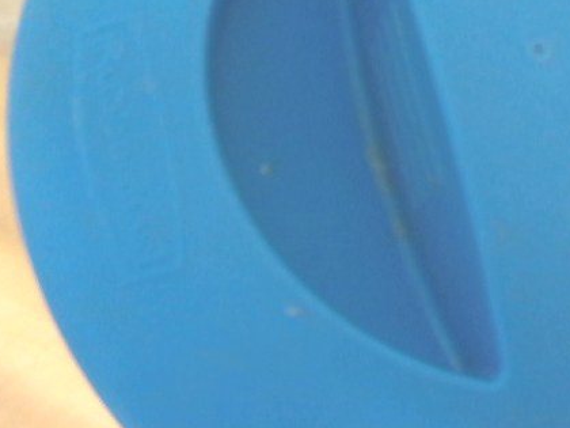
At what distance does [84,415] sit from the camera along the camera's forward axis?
0.451 meters

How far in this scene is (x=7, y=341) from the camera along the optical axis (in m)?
0.449

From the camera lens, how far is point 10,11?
469 mm

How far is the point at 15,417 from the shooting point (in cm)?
44.5

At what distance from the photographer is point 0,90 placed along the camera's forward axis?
1.517 ft

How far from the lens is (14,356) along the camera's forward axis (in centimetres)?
44.9
